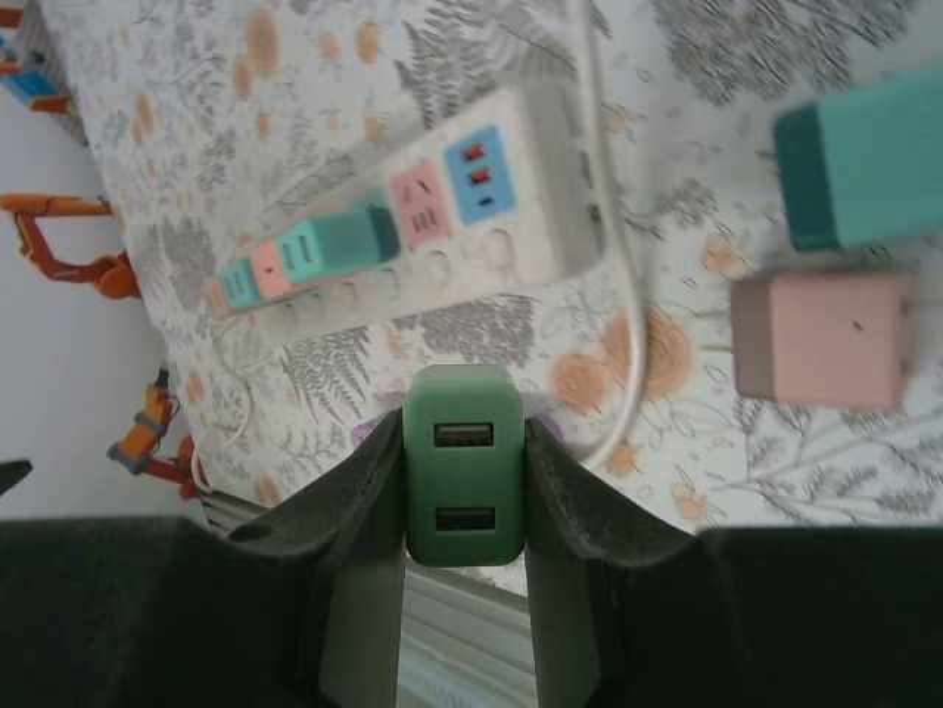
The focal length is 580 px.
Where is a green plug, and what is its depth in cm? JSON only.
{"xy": [463, 412], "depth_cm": 12.0}
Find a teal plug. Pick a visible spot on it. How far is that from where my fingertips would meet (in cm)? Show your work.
Where the fingertips would meet: pixel (467, 426), depth: about 14.9 cm
Teal plug: pixel (859, 154), depth: about 14.9 cm
Ahead = object depth - fingertip depth = 14.9 - 14.9 = 0.0 cm
Right of the fingertips: about 10.2 cm
Down from the fingertips: about -7.0 cm
Total distance = sqrt(ahead^2 + right^2 + down^2) = sqrt(0.0^2 + 10.2^2 + (-7.0)^2) = 12.4 cm
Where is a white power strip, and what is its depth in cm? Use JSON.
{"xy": [486, 198], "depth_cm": 24.1}
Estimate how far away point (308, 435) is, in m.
0.513
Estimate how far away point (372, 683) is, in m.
0.084
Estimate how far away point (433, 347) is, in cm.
34.6
